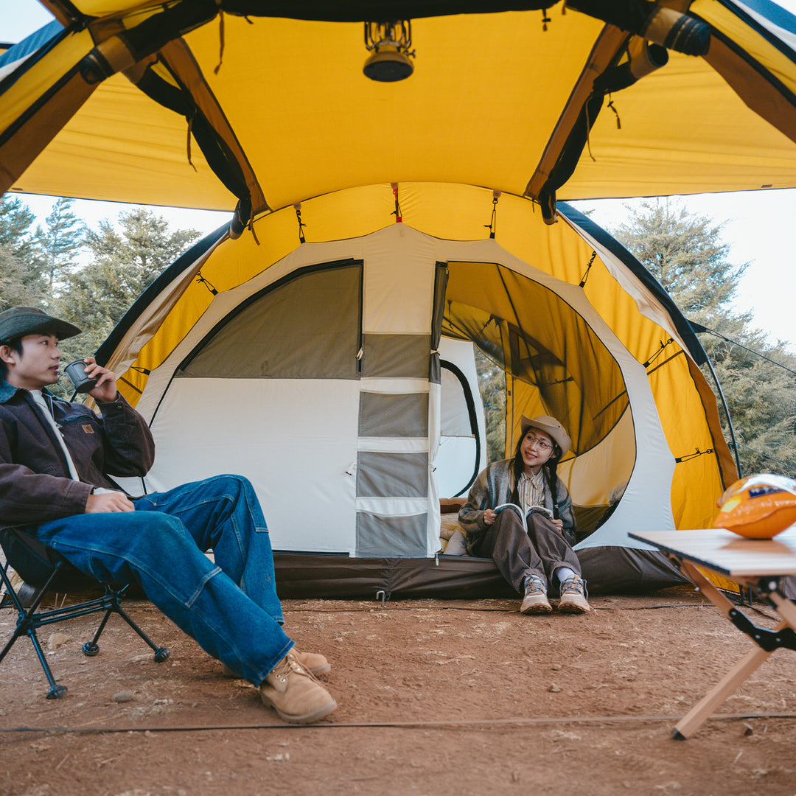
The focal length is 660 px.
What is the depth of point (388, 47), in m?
1.831
